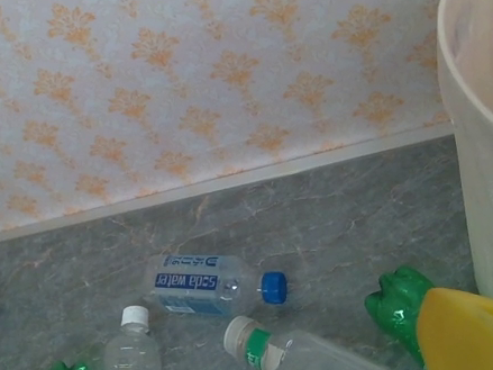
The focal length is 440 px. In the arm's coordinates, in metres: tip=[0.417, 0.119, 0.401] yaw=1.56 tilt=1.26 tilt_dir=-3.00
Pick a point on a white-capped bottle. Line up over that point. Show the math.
White-capped bottle: at (131, 358)
Going straight down, the gripper lands: below the picture
Gap right in the picture ≈ -0.232 m
Gap up in the picture ≈ 0.120 m
Picture right, in the arm's axes = (cos(yaw), sin(yaw)) = (cos(1.56), sin(1.56)) = (0.011, 1.000)
Picture up, in the arm's axes = (-sin(yaw), cos(yaw)) = (-1.000, 0.011)
Move = gap right × picture right + gap up × picture up = -0.232 × (0.011, 1.000) + 0.120 × (-1.000, 0.011) = (-0.123, -0.231) m
New position = tip + move = (0.417, 0.119) + (-0.123, -0.231) = (0.294, -0.112) m
Distance to move = √((-0.123)² + (-0.231)²) = 0.262 m
Lined up before the move (within 0.02 m)? 0.262 ≥ 0.02, so no
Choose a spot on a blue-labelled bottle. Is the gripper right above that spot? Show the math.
Blue-labelled bottle: at (182, 282)
Going straight down, the gripper lands: below the picture
Gap right in the picture ≈ -0.170 m
Gap up in the picture ≈ 0.188 m
Picture right, in the arm's axes = (cos(yaw), sin(yaw)) = (cos(1.56), sin(1.56)) = (0.011, 1.000)
Picture up, in the arm's axes = (-sin(yaw), cos(yaw)) = (-1.000, 0.011)
Move = gap right × picture right + gap up × picture up = -0.170 × (0.011, 1.000) + 0.188 × (-1.000, 0.011) = (-0.190, -0.168) m
New position = tip + move = (0.417, 0.119) + (-0.190, -0.168) = (0.227, -0.049) m
Distance to move = √((-0.190)² + (-0.168)²) = 0.254 m
Lined up (within 0.02 m)? 0.254 ≥ 0.02, so no
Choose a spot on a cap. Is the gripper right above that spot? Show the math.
Cap: at (274, 282)
Going straight down, the gripper lands: below the picture
Gap right in the picture ≈ -0.072 m
Gap up in the picture ≈ 0.174 m
Picture right, in the arm's axes = (cos(yaw), sin(yaw)) = (cos(1.56), sin(1.56)) = (0.011, 1.000)
Picture up, in the arm's axes = (-sin(yaw), cos(yaw)) = (-1.000, 0.011)
Move = gap right × picture right + gap up × picture up = -0.072 × (0.011, 1.000) + 0.174 × (-1.000, 0.011) = (-0.175, -0.070) m
New position = tip + move = (0.417, 0.119) + (-0.175, -0.070) = (0.242, 0.049) m
Distance to move = √((-0.175)² + (-0.070)²) = 0.188 m
Lined up (within 0.02 m)? 0.188 ≥ 0.02, so no
